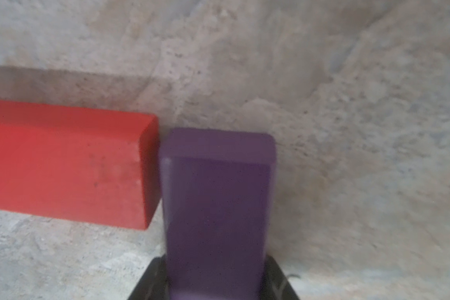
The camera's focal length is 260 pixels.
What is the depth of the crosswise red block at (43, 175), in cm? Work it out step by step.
Physical size ≈ 3.2 cm
Opposite edges: (40, 215), (50, 105)
Size in the image = √((50 − 40)² + (215 − 105)²) = 110 px
Distance from the camera = focal length × physical size ÷ size in the image = 260 × 3.2 ÷ 110 = 7.6 cm
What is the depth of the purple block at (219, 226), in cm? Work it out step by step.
Physical size ≈ 2.9 cm
Opposite edges: (164, 222), (266, 231)
Size in the image = √((266 − 164)² + (231 − 222)²) = 102 px
Distance from the camera = focal length × physical size ÷ size in the image = 260 × 2.9 ÷ 102 = 7.4 cm
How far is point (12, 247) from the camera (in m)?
0.117
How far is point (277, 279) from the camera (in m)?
0.079
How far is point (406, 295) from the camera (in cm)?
9.3
